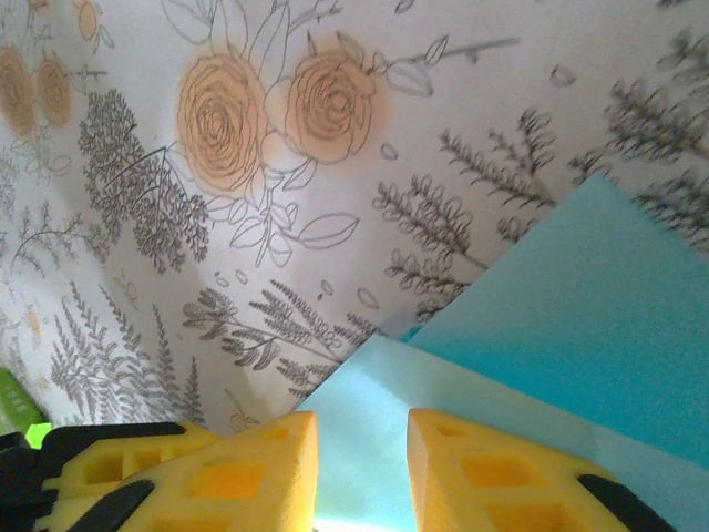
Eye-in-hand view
The distance separating the paper at x=366, y=443 and the surface at x=337, y=88 is roughly 84 mm.
The distance separating the surface at x=283, y=171 and the surface at x=10, y=272 is roughly 240 mm.
The distance separating the surface at x=537, y=469 and the surface at x=309, y=400 is roughly 75 mm.
The distance separating the surface at x=85, y=196 and the surface at x=223, y=333 is roughly 95 mm.
The picture puts the surface at x=85, y=196 at a depth of 185 mm.
In camera coordinates, the paper at x=366, y=443 has a depth of 101 mm.
